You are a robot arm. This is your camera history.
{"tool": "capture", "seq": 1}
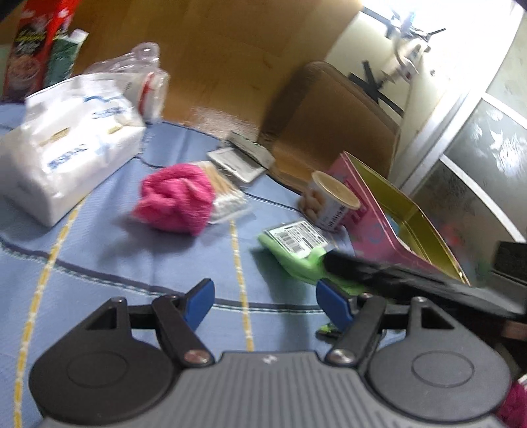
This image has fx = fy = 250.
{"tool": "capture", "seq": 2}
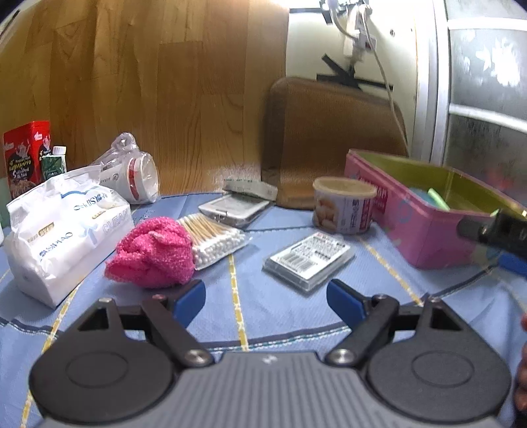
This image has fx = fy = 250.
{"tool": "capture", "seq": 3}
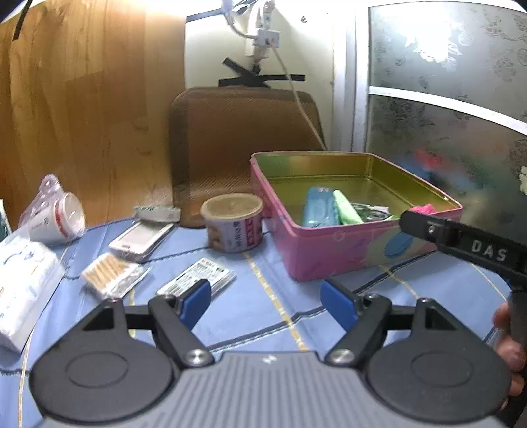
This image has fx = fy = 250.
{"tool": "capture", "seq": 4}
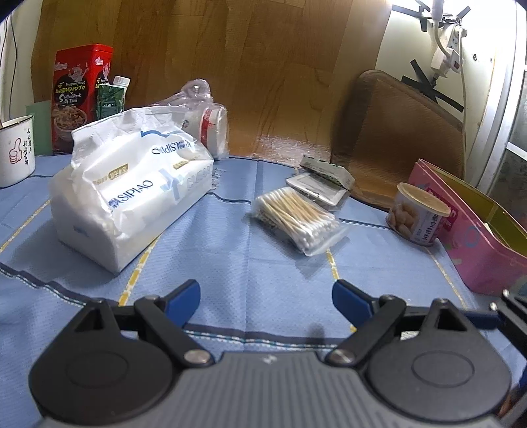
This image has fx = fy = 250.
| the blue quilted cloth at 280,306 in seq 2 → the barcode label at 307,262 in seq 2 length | 54 mm |
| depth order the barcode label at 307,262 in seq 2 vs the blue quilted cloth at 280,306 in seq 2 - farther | the barcode label |
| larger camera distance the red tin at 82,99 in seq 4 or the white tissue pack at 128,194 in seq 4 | the red tin |
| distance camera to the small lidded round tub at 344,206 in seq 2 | 284 mm |
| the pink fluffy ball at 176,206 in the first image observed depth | 177 mm |
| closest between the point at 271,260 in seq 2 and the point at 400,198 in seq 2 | the point at 271,260 in seq 2 |
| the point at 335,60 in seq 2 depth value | 456 mm |
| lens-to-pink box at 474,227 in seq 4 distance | 228 mm |
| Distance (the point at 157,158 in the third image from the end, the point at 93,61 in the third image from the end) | 273 mm |
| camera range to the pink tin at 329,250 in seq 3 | 262 mm |
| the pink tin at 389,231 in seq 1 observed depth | 299 mm |
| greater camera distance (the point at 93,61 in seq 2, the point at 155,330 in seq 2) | the point at 93,61 in seq 2 |
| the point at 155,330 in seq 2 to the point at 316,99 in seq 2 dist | 511 mm |
